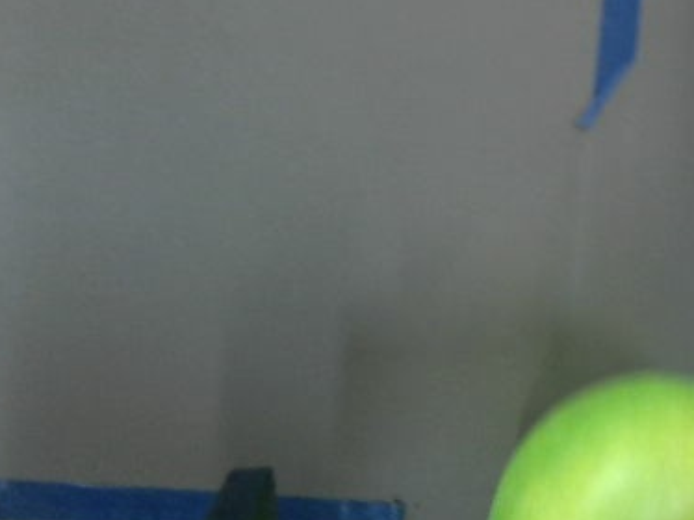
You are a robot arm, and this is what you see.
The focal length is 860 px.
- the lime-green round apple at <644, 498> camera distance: 20.1 cm
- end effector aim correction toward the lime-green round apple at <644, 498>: 3.0 cm right, 2.2 cm down
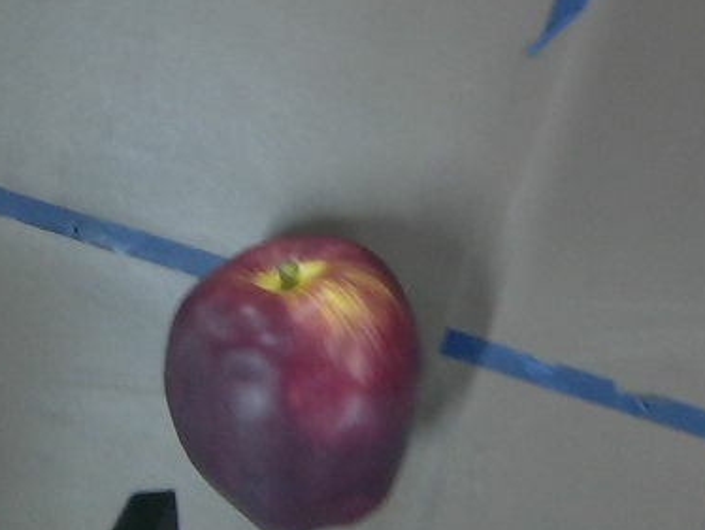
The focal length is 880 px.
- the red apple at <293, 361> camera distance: 24.0 cm
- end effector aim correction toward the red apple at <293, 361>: 3.5 cm left, 0.2 cm up
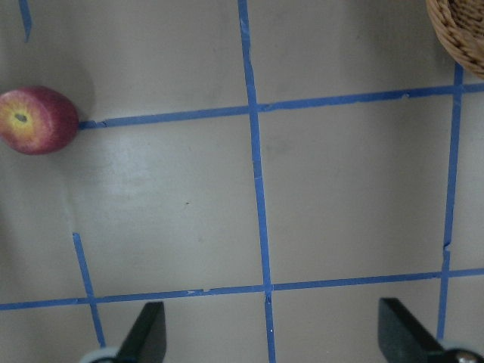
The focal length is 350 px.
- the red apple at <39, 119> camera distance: 36.1 cm
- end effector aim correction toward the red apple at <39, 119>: 22.2 cm left, 9.9 cm up
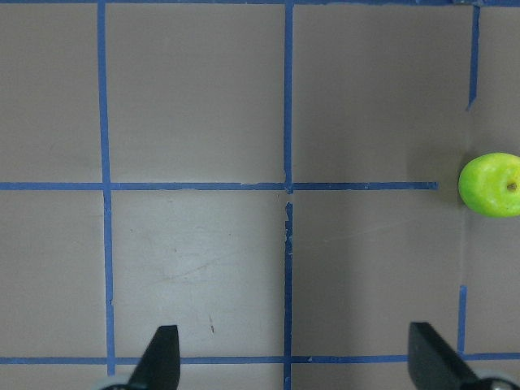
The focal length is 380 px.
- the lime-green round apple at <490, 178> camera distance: 44.1 cm
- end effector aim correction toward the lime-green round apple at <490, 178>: 25.3 cm right, 4.7 cm up
